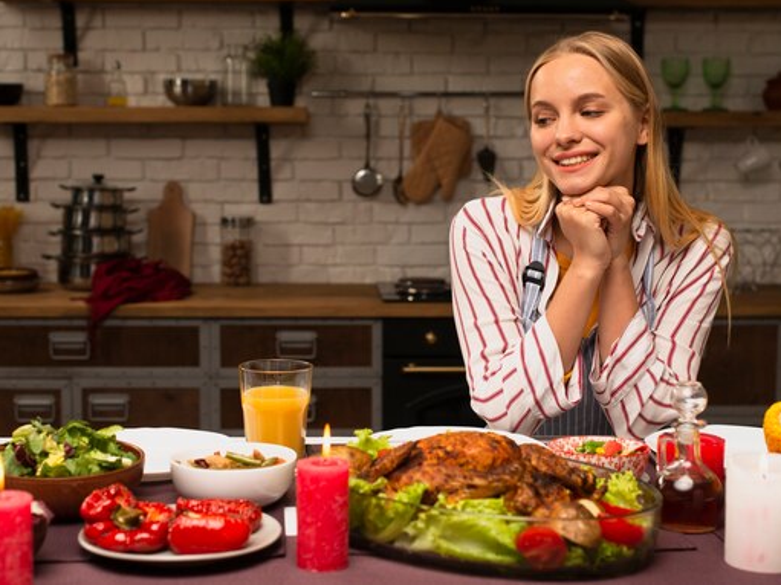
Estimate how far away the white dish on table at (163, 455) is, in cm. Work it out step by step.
Endpoints: (118, 438), (230, 438)
Actual size: about 17.8 cm
Size in pixels = 230 - 118 = 112 px
Focal length: about 1230 px
Depth = focal length * actual size / size in pixels = 1230 * 17.8 / 112 = 195.5 cm
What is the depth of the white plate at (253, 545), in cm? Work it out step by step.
Endpoints: (84, 550), (283, 532)
Actual size: about 23.2 cm
Size in pixels = sqrt((283 - 84)^2 + (550 - 532)^2) = 200 px
Depth = focal length * actual size / size in pixels = 1230 * 23.2 / 200 = 142.7 cm
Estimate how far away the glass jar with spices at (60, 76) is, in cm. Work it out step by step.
Endpoints: (61, 53), (60, 106)
Actual size: about 18.8 cm
Size in pixels = sqrt((61 - 60)^2 + (106 - 53)^2) = 53 px
Depth = focal length * actual size / size in pixels = 1230 * 18.8 / 53 = 436.3 cm
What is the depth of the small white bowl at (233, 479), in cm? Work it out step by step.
Endpoints: (170, 465), (293, 479)
Actual size: about 16.3 cm
Size in pixels = sqrt((293 - 170)^2 + (479 - 465)^2) = 124 px
Depth = focal length * actual size / size in pixels = 1230 * 16.3 / 124 = 161.7 cm
